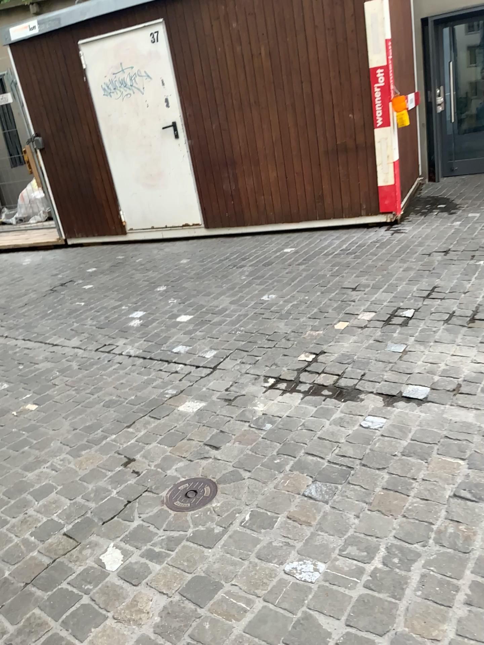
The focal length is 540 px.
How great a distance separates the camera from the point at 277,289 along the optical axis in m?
4.03

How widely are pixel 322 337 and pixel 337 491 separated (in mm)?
1382

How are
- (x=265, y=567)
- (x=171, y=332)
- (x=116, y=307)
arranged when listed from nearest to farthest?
1. (x=265, y=567)
2. (x=171, y=332)
3. (x=116, y=307)

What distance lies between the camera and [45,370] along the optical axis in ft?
10.8

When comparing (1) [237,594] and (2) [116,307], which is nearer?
(1) [237,594]

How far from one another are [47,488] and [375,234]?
12.3 ft

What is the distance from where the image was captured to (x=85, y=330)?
3.90 m

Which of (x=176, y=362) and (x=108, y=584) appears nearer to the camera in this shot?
(x=108, y=584)

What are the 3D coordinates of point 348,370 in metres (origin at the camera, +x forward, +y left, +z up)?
(2.69, -0.53, -0.27)

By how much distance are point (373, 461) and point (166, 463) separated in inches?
31.4

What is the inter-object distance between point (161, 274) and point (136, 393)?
2235 mm

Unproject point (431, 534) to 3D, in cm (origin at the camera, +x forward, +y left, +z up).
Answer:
(155, -55, -63)

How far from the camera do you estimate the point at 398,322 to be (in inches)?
122

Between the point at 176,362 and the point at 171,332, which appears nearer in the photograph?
the point at 176,362

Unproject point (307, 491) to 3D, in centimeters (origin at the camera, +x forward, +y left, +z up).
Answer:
(183, -23, -60)

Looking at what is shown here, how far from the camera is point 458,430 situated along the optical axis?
2.05 meters

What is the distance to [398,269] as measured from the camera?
12.9ft

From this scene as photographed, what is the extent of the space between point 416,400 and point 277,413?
1.97 ft

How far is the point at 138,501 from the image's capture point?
1.91 m

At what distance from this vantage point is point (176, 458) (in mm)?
2162

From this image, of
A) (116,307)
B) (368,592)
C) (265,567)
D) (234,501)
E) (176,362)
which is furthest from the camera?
(116,307)

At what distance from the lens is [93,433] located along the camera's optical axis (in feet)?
8.05

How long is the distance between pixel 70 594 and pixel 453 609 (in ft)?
3.40
